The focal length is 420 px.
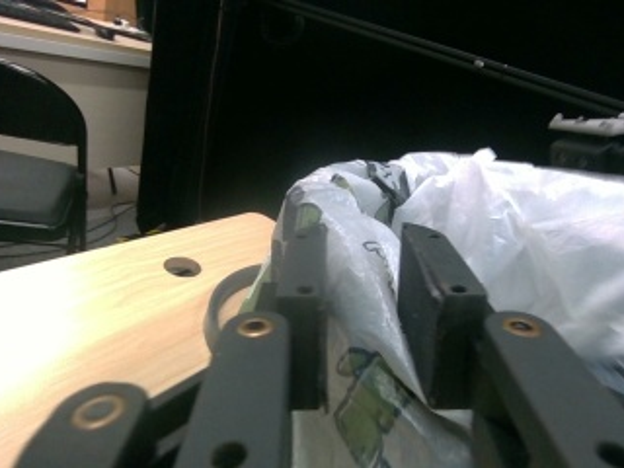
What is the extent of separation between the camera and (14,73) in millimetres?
806

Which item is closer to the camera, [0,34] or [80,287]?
[80,287]

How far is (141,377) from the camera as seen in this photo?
0.400m

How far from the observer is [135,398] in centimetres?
5.8

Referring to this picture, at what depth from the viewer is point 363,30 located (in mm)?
1278

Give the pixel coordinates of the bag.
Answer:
[543,225]

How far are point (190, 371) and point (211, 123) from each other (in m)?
1.327

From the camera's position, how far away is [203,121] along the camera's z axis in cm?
157.0

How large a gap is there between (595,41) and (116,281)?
117.8 centimetres

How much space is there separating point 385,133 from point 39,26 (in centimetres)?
112.8

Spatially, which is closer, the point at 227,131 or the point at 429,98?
the point at 429,98

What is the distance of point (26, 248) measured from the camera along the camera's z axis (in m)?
1.566

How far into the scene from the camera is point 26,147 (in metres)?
1.407

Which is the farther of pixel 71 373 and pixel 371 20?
pixel 371 20

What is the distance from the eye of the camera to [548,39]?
1.057 meters

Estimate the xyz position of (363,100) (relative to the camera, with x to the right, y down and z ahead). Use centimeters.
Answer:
(16.7, -42.9, 135.4)

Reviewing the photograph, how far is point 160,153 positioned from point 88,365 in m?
1.250

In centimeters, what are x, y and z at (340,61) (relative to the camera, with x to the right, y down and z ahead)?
(9.3, -56.2, 137.3)
